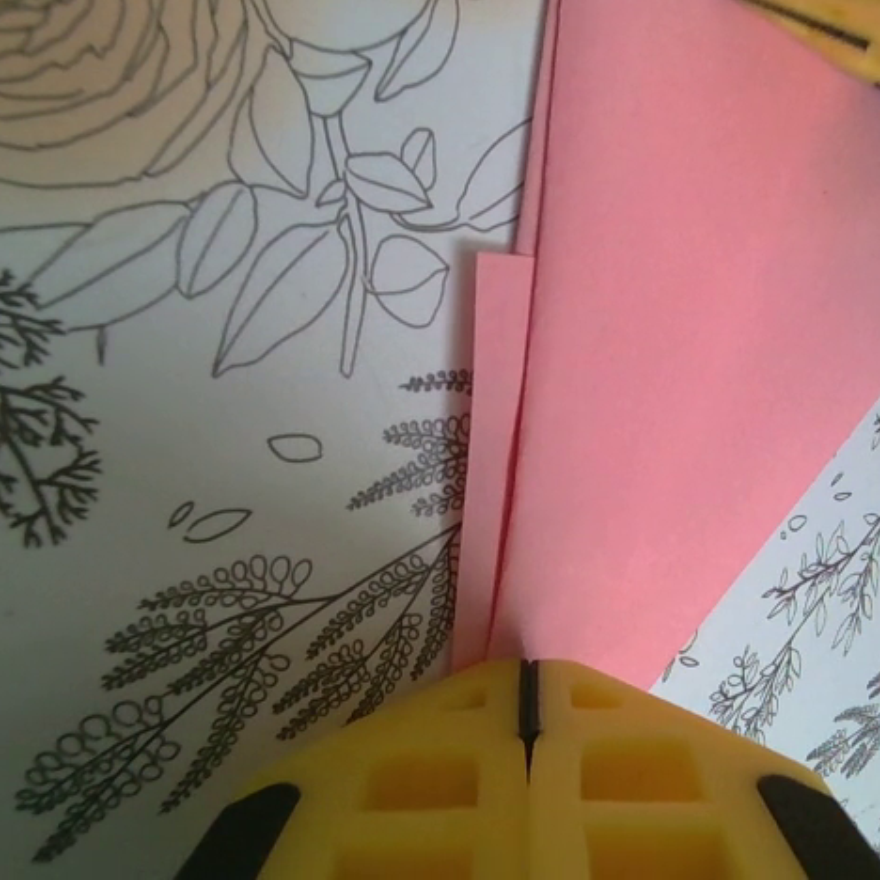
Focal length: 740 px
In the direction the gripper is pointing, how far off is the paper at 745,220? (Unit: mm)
about 37 mm
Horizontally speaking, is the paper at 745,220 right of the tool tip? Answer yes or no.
yes
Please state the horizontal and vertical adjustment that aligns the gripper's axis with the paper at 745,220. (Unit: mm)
right: 31 mm, up: 53 mm
